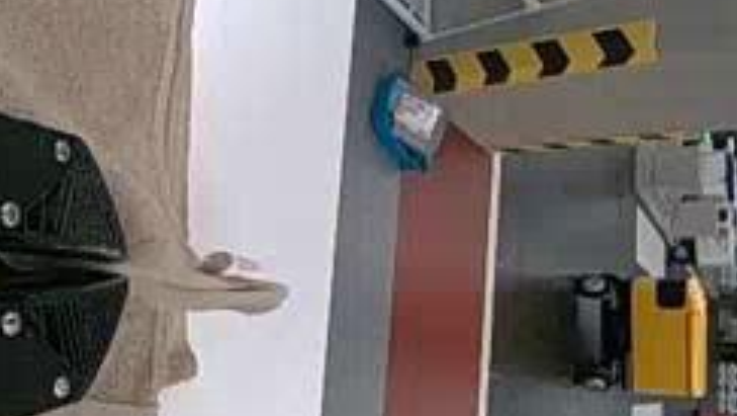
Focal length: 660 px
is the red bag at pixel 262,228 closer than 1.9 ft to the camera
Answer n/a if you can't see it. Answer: n/a
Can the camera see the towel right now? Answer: yes
